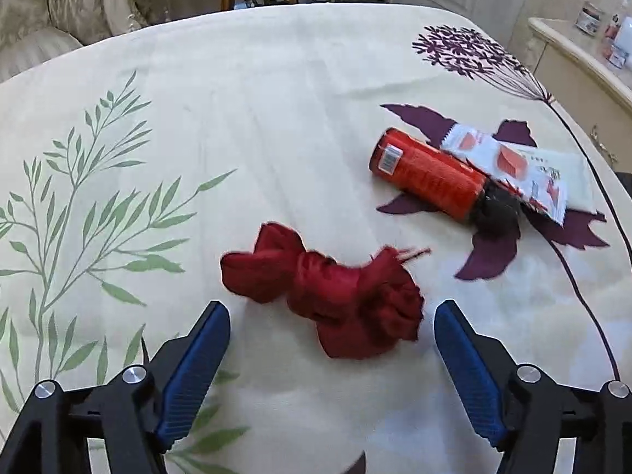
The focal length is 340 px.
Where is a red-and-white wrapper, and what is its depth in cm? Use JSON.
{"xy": [508, 168], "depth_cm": 14.5}
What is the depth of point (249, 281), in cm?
10.7
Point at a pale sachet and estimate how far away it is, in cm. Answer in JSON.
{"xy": [571, 176], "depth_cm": 15.4}
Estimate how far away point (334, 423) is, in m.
0.100
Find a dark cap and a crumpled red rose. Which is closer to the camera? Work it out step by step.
Dark cap: pixel (496, 209), depth ≈ 13.5 cm
Crumpled red rose: pixel (333, 292), depth ≈ 9.9 cm
Comparison: 9.9 < 13.5
Closer: crumpled red rose
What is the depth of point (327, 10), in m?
0.280
